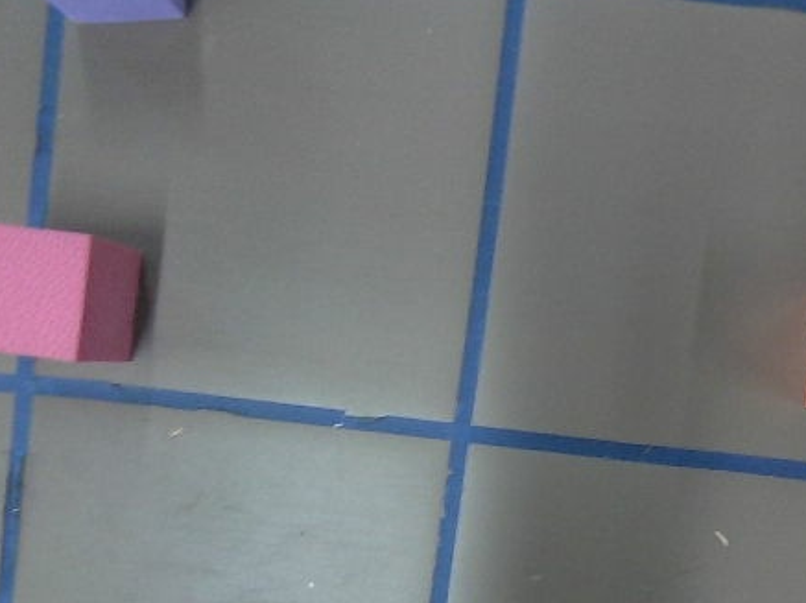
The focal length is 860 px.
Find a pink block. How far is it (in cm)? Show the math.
Pixel: (41, 292)
Opposite edges: (41, 356), (55, 231)
Size in the image = √((55 - 41)² + (356 - 231)²) = 126 px
True size ≈ 5.9 cm
Distance = focal length · true size / size in the image = 860 · 5.9 / 126 = 40.3 cm
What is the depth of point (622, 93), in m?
0.447
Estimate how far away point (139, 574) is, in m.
0.476
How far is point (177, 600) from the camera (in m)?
0.476
